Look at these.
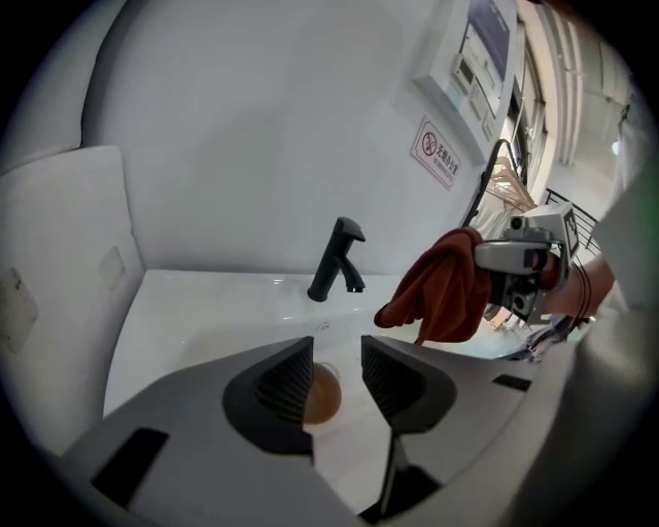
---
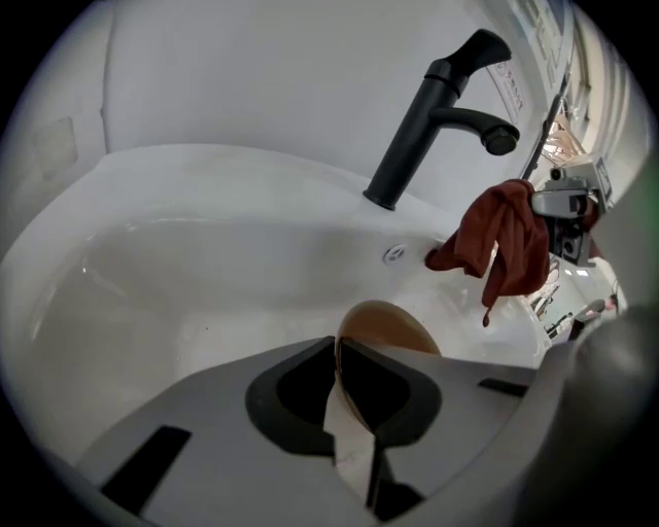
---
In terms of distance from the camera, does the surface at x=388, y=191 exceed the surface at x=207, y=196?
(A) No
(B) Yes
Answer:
(B) Yes
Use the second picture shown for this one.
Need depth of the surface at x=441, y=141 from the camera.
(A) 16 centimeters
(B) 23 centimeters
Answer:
(B) 23 centimeters
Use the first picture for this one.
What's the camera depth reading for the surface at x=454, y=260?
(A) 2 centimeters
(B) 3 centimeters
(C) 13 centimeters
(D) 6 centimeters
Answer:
(C) 13 centimeters
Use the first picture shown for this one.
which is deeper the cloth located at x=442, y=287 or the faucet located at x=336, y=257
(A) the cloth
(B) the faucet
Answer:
(B) the faucet
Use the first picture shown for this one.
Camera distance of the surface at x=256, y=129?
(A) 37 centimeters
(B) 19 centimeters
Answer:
(B) 19 centimeters
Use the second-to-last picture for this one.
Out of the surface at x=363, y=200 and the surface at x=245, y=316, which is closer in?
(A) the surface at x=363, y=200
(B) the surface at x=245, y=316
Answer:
(B) the surface at x=245, y=316
